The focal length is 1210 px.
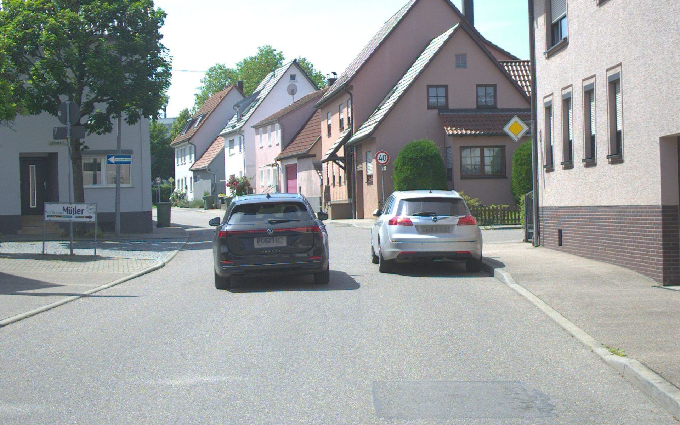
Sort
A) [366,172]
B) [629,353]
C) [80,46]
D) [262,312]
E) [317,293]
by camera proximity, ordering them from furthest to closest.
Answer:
[366,172]
[80,46]
[317,293]
[262,312]
[629,353]

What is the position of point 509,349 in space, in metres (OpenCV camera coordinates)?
(1.60, 1.30, 11.31)

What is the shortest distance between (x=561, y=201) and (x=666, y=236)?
7.51 metres

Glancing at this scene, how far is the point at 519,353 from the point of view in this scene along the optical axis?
1103 centimetres

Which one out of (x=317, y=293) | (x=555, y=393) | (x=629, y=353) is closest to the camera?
(x=555, y=393)

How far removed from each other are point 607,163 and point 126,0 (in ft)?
64.1

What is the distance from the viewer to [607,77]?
69.6 ft

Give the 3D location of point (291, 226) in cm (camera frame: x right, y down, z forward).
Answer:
(-68, 27, 1774)

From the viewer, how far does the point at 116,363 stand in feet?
35.8

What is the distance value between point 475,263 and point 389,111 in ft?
104

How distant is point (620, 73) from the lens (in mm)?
20429

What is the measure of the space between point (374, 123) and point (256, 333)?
4095cm

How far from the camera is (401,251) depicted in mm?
21104

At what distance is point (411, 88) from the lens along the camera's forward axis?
51.0 meters

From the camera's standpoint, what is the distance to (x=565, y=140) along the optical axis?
24845 mm

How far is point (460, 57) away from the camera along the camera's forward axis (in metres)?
50.9

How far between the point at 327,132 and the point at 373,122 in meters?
17.9

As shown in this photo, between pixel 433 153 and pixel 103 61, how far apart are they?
1691 cm

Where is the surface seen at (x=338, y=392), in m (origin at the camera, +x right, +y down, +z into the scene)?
(0.01, 1.35, 8.97)

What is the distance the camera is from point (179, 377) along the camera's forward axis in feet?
32.4

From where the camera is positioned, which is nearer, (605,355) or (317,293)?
(605,355)

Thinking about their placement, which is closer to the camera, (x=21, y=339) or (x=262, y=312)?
(x=21, y=339)

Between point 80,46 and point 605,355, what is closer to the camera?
point 605,355
